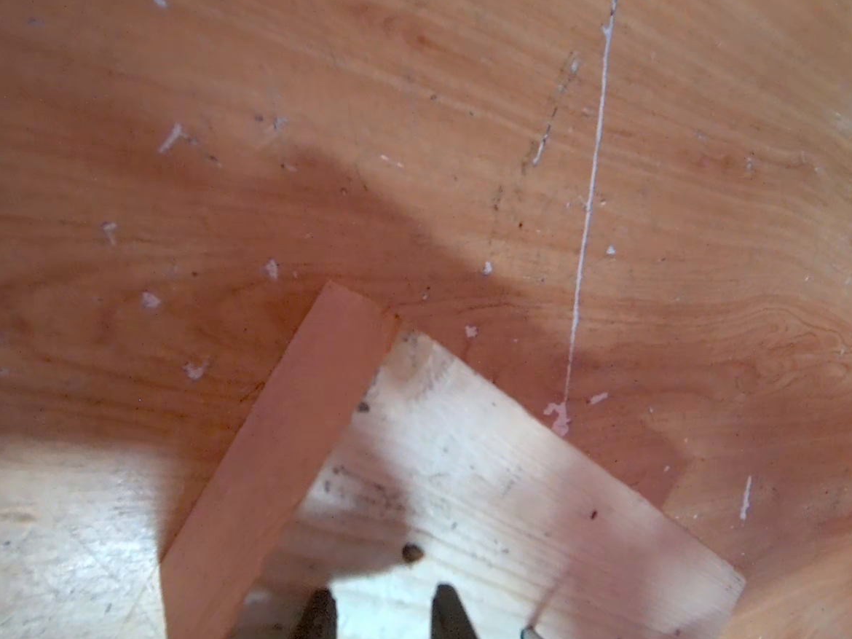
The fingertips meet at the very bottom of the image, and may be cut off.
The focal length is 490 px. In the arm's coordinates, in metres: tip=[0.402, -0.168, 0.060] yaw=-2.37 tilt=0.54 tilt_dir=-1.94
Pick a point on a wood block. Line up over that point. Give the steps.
Wood block: at (441, 489)
Spot straight below the gripper: (366, 592)
Error right in the image: about 0.018 m
Error up in the image: about 0.017 m
Image right, in the arm's axes = (cos(yaw), sin(yaw)) = (cos(-2.37), sin(-2.37)) = (-0.717, -0.697)
Image up, in the arm's axes = (-sin(yaw), cos(yaw)) = (0.697, -0.717)
Move = error right * image right + error up * image up = 0.018 * (-0.717, -0.697) + 0.017 * (0.697, -0.717) = (-0.001, -0.025) m
Target = tip + move = (0.402, -0.168) + (-0.001, -0.025) = (0.401, -0.193) m
Distance to move = sqrt((-0.001)^2 + (-0.025)^2) = 0.025 m
Already lined up (within 0.02 m)? 0.025 >= 0.02, so no
